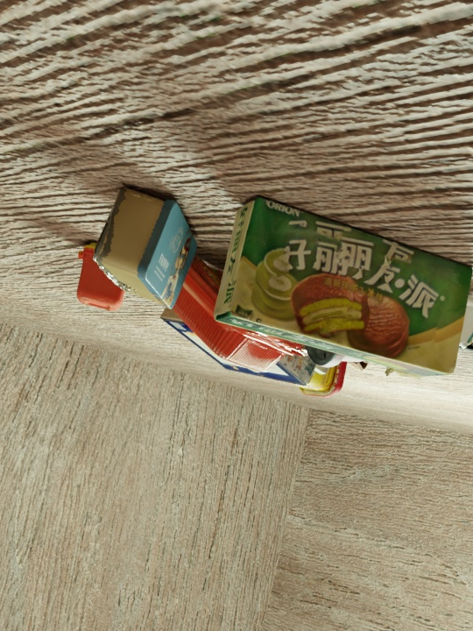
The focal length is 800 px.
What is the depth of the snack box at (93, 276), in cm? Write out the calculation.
Opposite edges: (79, 252), (115, 310)
True size: about 9.6 cm
Size in pixels = sqrt((115 - 79)^2 + (310 - 252)^2) = 68 px
Depth = focal length * true size / size in pixels = 800 * 9.6 / 68 = 112.9 cm
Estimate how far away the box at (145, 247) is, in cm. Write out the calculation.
Opposite edges: (173, 200), (135, 294)
True size: about 10.7 cm
Size in pixels = sqrt((173 - 135)^2 + (294 - 200)^2) = 101 px
Depth = focal length * true size / size in pixels = 800 * 10.7 / 101 = 84.8 cm
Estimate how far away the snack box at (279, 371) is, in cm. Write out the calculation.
Opposite edges: (160, 316), (314, 368)
True size: about 25.3 cm
Size in pixels = sqrt((314 - 160)^2 + (368 - 316)^2) = 163 px
Depth = focal length * true size / size in pixels = 800 * 25.3 / 163 = 124.2 cm
